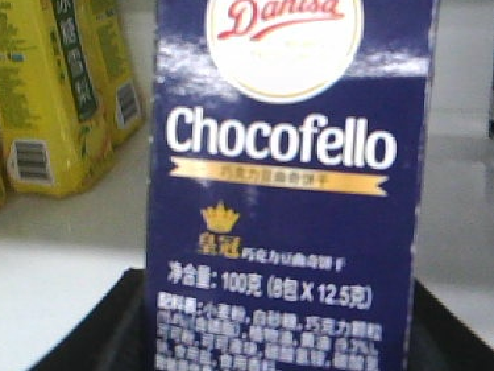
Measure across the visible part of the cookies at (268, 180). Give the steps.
True size ≈ 4.0 cm
Opposite edges: (148, 177), (420, 184)
Size in the image = √((420 - 148)² + (184 - 177)²) = 272 px
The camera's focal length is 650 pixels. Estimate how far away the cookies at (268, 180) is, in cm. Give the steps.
Distance = focal length · true size / size in the image = 650 · 4.0 / 272 = 9.6 cm
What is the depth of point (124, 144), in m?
0.478
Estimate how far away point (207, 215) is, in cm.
9.5
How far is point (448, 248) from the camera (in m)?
0.337
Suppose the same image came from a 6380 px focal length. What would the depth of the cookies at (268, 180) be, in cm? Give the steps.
Distance = focal length · true size / size in the image = 6380 · 4.0 / 272 = 93.8 cm
